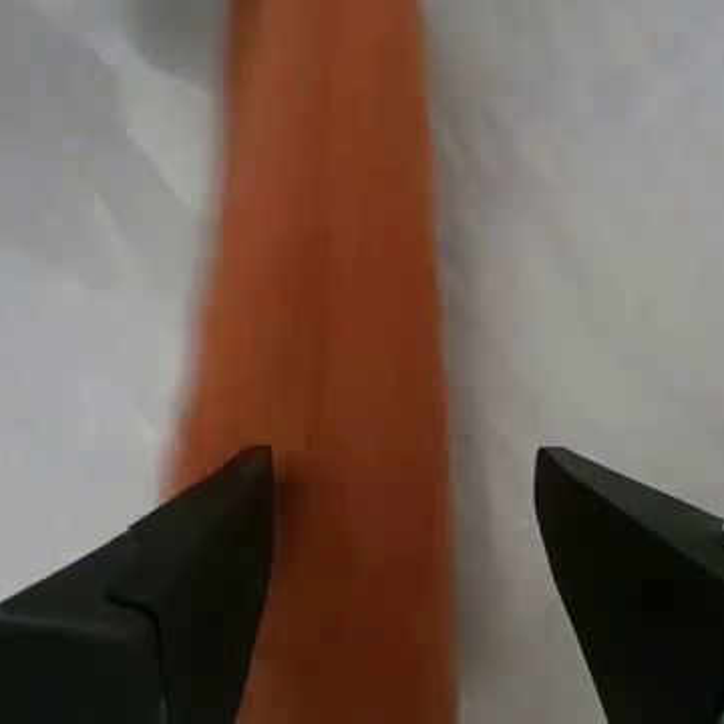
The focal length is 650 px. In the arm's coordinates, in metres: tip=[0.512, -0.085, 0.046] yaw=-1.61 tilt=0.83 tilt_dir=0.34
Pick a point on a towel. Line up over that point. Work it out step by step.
Towel: at (322, 302)
Going straight down, the gripper lands at: (469, 518)
Gap right in the image ≈ -0.028 m
Gap up in the image ≈ 0.051 m
Image right, in the arm's axes = (cos(yaw), sin(yaw)) = (cos(-1.61), sin(-1.61)) = (-0.039, -0.999)
Image up, in the arm's axes = (-sin(yaw), cos(yaw)) = (0.999, -0.039)
Move = gap right * image right + gap up * image up = -0.028 * (-0.039, -0.999) + 0.051 * (0.999, -0.039) = (0.052, 0.026) m
New position = tip + move = (0.512, -0.085) + (0.052, 0.026) = (0.564, -0.059) m
Length of the move = sqrt(0.052^2 + 0.026^2) = 0.058 m
Already lined up (within 0.02 m)? 0.058 >= 0.02, so no
